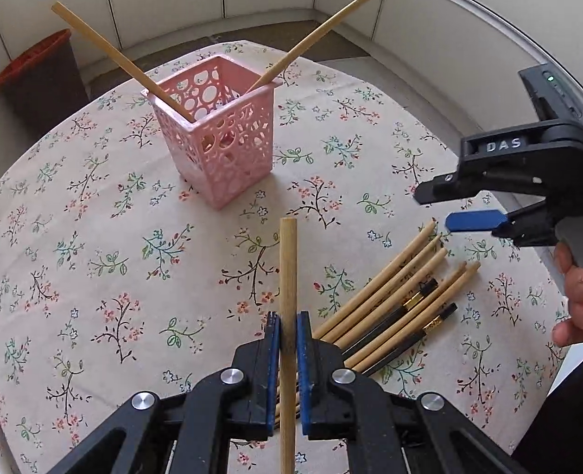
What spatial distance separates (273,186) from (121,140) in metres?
0.193

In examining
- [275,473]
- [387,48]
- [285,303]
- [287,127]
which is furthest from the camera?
[387,48]

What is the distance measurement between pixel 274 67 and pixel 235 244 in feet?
0.463

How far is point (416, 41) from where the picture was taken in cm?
67.3

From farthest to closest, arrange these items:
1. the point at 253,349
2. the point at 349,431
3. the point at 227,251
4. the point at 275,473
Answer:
the point at 227,251 > the point at 275,473 > the point at 253,349 > the point at 349,431

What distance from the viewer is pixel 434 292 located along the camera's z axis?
0.220 m

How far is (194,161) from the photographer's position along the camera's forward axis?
0.639ft

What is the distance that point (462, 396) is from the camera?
0.599 feet

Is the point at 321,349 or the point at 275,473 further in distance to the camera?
the point at 275,473

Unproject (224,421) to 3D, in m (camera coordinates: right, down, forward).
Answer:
(-0.017, 0.047, 0.061)

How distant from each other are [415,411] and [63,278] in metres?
0.285

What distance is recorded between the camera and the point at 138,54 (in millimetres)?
811

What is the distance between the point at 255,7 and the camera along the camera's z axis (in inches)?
34.34

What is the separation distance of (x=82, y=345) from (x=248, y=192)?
0.203 meters

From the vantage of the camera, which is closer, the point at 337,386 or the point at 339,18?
the point at 337,386

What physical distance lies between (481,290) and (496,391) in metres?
0.101

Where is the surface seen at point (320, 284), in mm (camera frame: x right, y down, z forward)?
(23, 37, 222)

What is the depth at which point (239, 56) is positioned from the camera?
13.96 inches

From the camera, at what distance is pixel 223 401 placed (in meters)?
0.066

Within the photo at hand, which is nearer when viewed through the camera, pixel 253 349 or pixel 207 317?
pixel 253 349

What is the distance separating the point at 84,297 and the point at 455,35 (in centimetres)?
94.3

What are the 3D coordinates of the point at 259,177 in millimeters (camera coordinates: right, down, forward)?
(-30, -55, 259)

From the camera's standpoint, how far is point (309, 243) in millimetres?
238
